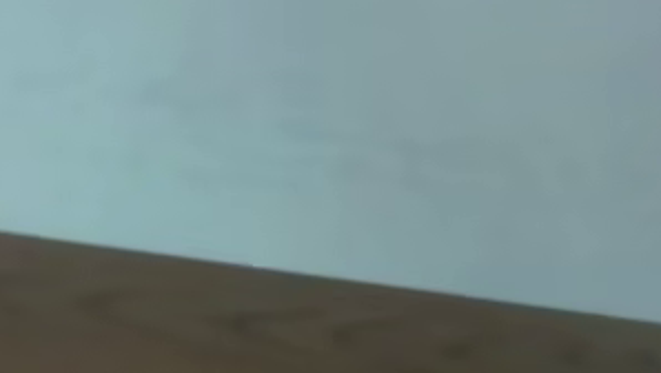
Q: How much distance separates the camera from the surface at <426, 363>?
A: 603 millimeters
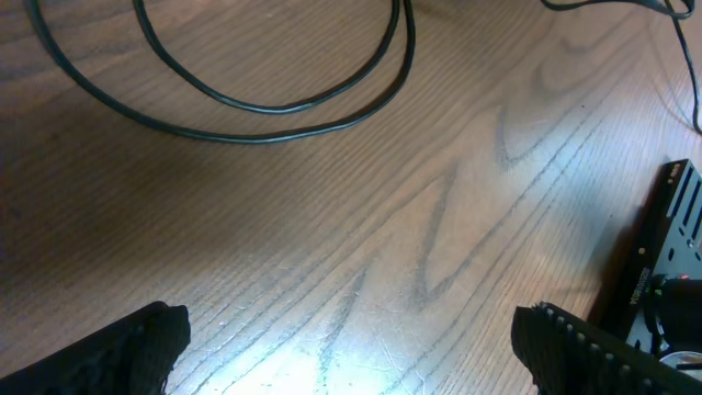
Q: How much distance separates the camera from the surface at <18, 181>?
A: 161 millimeters
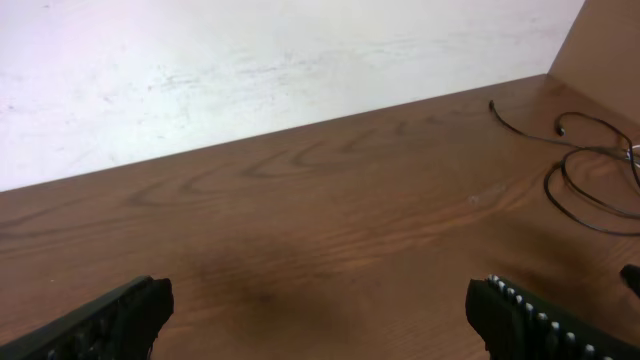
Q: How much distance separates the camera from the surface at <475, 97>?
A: 823 millimeters
